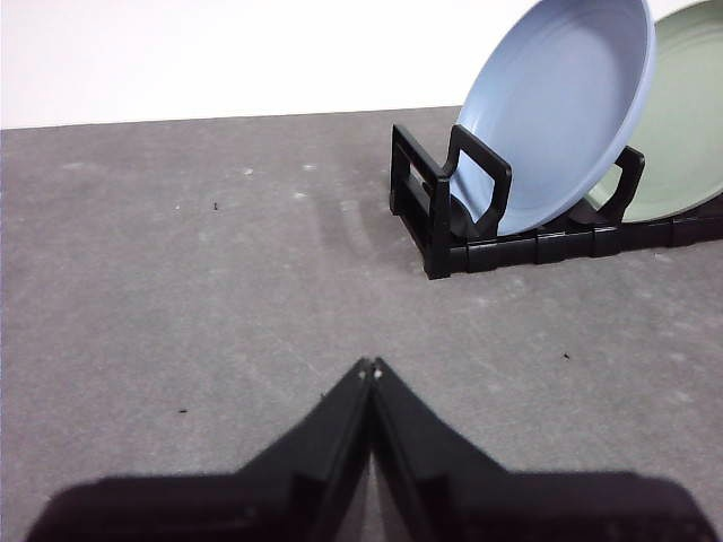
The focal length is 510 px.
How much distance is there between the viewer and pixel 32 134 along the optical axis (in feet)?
2.071

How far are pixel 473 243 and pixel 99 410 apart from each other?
0.258 meters

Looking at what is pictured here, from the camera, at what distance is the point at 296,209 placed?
46.4cm

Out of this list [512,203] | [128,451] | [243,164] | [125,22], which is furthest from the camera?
[125,22]

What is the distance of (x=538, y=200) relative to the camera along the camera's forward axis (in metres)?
0.374

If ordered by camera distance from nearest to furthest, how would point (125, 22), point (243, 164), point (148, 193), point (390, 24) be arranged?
1. point (148, 193)
2. point (243, 164)
3. point (125, 22)
4. point (390, 24)

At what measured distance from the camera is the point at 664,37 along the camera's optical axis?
44.5 cm

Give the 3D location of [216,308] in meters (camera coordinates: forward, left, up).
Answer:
(0.340, 0.102, -0.024)

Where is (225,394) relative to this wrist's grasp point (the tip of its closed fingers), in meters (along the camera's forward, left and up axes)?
(0.145, 0.078, -0.040)

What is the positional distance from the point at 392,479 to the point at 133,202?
45.0cm

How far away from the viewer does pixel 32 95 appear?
646 mm

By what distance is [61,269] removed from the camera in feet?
1.239

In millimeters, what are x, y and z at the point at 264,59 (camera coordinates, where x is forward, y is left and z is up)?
(674, 138, 279)

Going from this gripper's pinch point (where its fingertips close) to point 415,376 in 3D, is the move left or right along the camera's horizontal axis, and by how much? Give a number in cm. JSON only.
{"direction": "right", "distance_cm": 2.6}

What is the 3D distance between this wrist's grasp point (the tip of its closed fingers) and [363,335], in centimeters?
18.8

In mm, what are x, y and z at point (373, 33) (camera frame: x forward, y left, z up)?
(681, -4, 316)

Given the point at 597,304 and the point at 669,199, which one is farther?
the point at 669,199

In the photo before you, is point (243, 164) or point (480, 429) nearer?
point (480, 429)

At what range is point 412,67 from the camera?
71.5 cm

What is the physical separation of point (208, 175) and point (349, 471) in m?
0.481

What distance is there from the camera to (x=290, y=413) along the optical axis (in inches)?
10.51

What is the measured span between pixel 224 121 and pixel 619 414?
1.930 feet

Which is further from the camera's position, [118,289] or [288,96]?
[288,96]

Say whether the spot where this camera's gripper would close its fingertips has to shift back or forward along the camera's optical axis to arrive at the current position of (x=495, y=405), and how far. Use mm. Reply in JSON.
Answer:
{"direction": "forward", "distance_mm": 140}

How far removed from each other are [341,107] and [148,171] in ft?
0.979

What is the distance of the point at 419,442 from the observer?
8.7 centimetres

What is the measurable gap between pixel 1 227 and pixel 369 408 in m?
0.449
